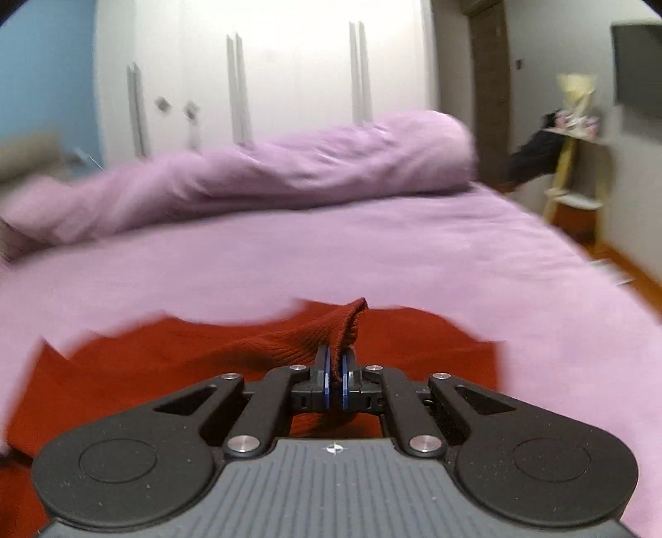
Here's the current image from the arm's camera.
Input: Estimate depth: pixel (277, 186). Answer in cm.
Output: Around 66.1 centimeters.
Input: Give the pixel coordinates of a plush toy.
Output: There isn't a plush toy in this view.
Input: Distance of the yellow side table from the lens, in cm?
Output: Roughly 139.5 centimeters.
